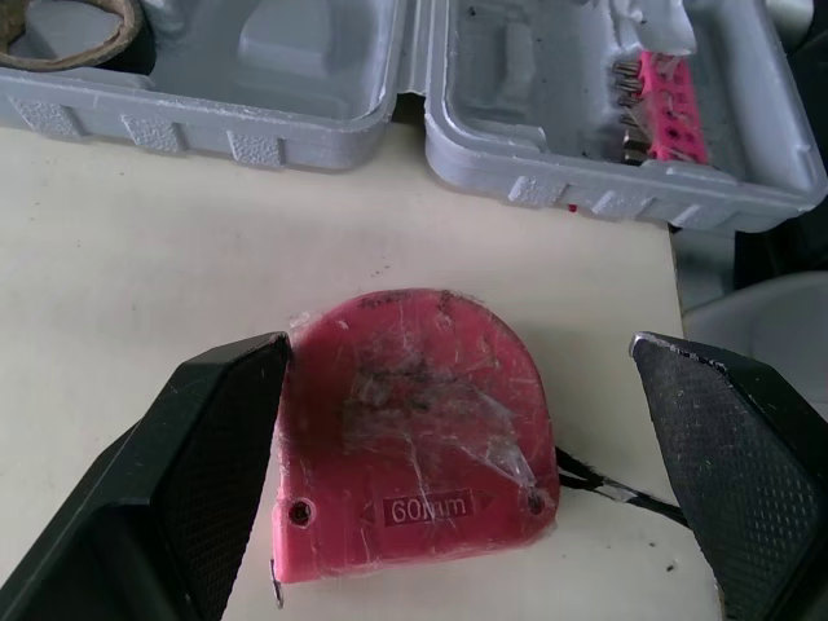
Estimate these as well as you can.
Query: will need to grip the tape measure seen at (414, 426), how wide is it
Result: roughly 54 mm
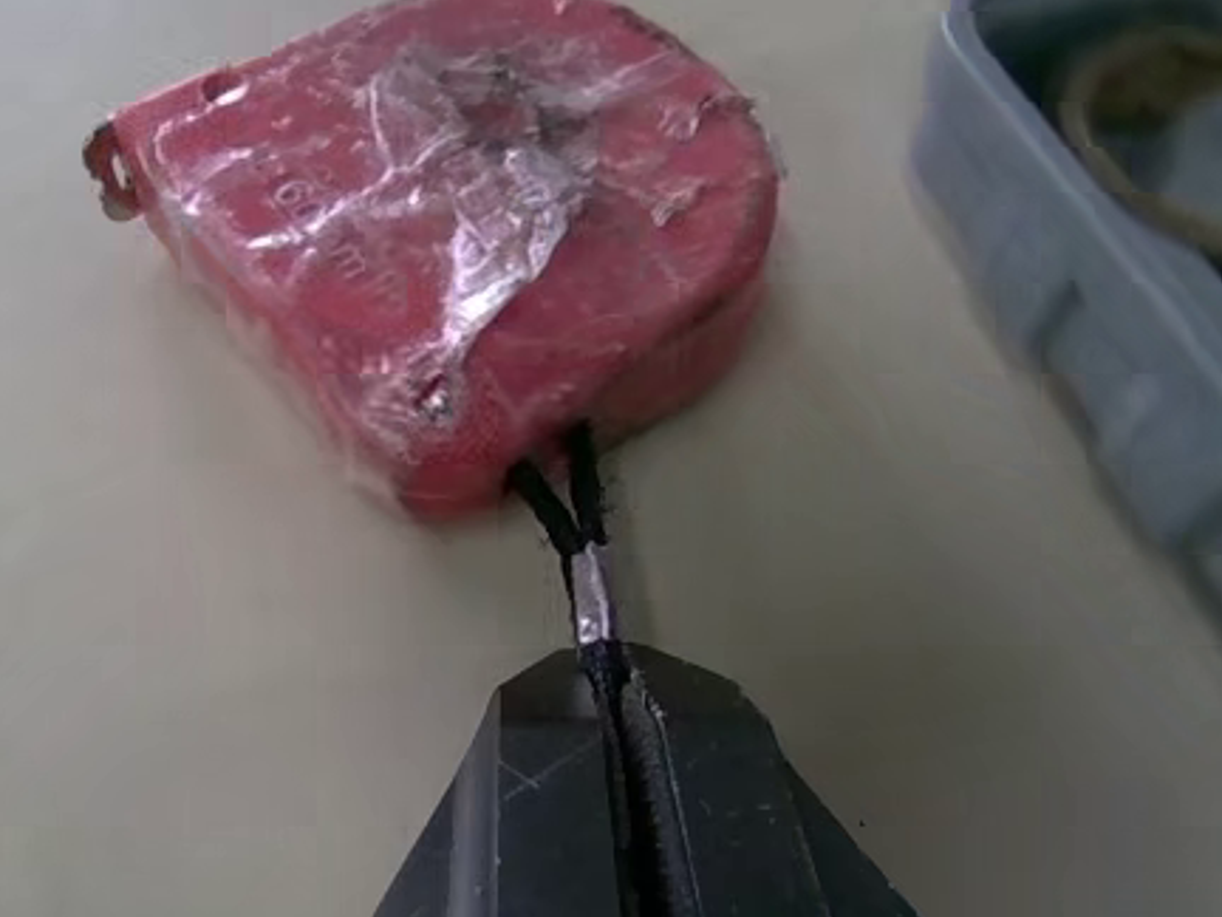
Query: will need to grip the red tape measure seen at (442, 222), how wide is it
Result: roughly 57 mm
